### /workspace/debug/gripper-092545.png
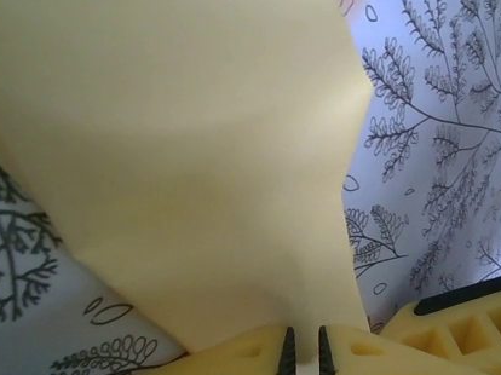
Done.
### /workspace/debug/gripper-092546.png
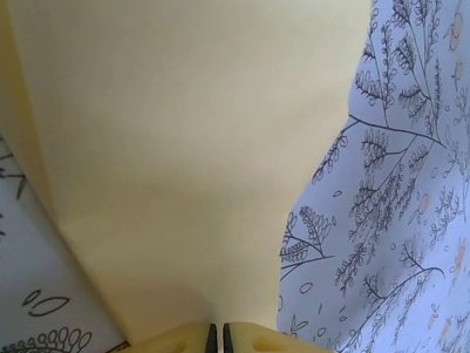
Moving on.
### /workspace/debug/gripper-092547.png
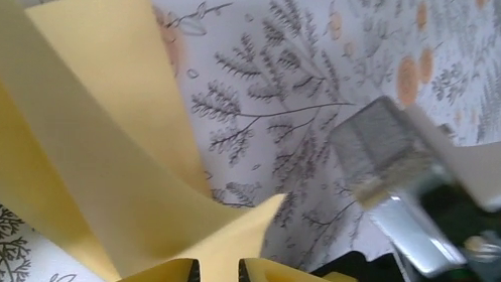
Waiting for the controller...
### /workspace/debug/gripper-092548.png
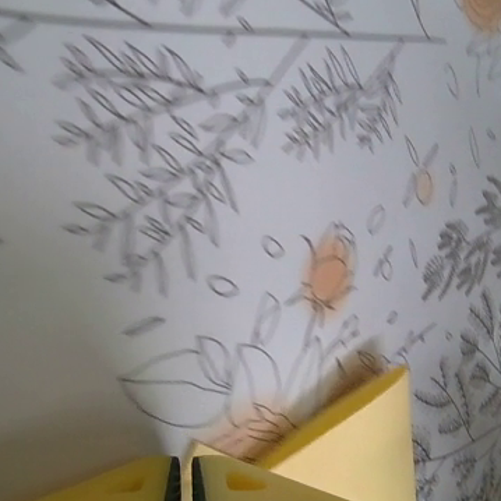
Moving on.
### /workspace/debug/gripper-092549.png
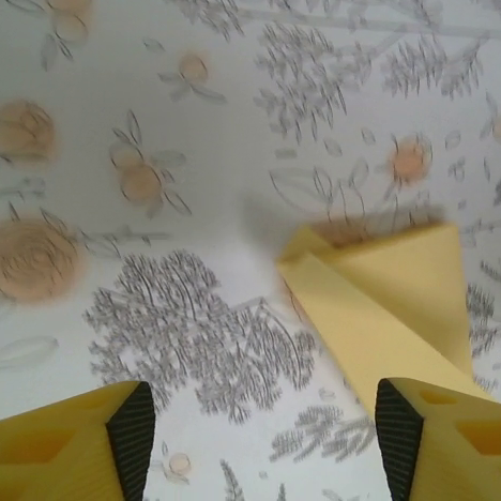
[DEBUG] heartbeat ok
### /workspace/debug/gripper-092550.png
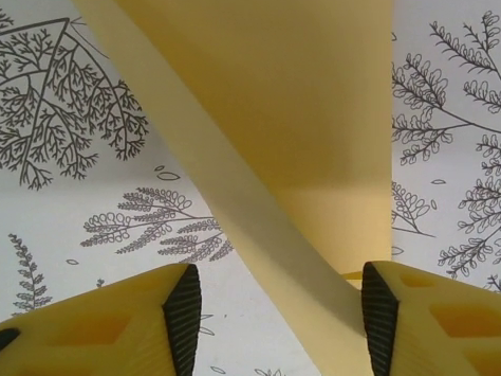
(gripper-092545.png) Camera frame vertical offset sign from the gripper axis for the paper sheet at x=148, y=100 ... Up
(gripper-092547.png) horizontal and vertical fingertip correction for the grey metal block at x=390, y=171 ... Right 4.4 cm / up 1.9 cm
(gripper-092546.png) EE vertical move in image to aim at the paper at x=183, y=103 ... Up
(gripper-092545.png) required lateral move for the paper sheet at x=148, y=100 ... Left
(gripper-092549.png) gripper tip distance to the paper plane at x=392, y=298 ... 7.8 cm
